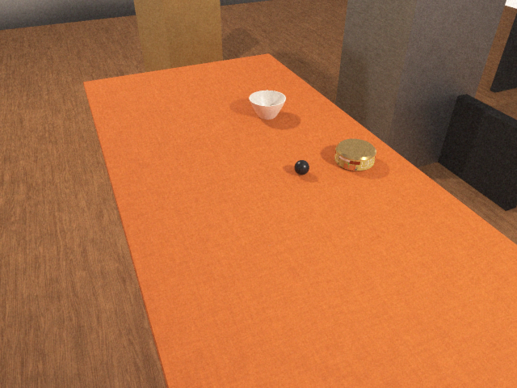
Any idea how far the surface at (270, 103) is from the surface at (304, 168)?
31.5 cm
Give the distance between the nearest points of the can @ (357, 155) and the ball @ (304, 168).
6.9 cm
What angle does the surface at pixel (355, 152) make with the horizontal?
0°
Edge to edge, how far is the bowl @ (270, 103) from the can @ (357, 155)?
19.8 cm
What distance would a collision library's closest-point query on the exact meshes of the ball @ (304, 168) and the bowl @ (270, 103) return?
21.3 cm
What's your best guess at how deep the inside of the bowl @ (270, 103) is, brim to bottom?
4.5 cm
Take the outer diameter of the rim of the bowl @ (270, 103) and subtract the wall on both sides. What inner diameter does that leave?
8.9 cm
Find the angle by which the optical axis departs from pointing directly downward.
52°
